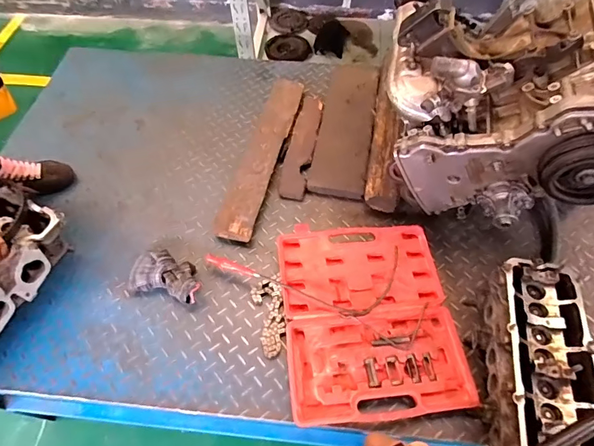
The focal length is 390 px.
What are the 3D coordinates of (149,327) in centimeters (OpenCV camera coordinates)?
(-31.4, 22.2, 83.5)

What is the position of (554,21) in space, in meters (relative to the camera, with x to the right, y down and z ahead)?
(0.523, -0.410, 0.799)

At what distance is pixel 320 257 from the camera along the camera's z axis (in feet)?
2.873

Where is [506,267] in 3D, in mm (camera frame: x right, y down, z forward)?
(397, 84, 745)

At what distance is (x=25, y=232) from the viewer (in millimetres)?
799

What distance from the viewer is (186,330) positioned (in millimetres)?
834

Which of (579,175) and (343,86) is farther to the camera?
(343,86)

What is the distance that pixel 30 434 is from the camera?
1339 millimetres

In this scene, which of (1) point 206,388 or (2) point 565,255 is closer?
(1) point 206,388

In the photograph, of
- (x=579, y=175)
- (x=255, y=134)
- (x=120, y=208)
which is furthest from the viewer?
(x=255, y=134)

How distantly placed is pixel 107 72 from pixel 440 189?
1.075m

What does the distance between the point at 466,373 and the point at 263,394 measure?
0.389 meters

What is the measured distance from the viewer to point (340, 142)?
1.072 metres

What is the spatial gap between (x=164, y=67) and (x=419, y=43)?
838mm

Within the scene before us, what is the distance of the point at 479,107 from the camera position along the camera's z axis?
800mm

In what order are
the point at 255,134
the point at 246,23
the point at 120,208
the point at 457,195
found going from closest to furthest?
the point at 457,195, the point at 120,208, the point at 255,134, the point at 246,23

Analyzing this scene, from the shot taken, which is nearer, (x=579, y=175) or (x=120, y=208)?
(x=579, y=175)

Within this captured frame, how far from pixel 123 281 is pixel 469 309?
774mm

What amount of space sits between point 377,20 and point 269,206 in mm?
1967

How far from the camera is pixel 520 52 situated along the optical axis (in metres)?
0.758

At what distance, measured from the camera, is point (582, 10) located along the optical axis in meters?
0.763

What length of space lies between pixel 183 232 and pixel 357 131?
0.541 metres

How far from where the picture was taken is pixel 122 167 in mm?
1084
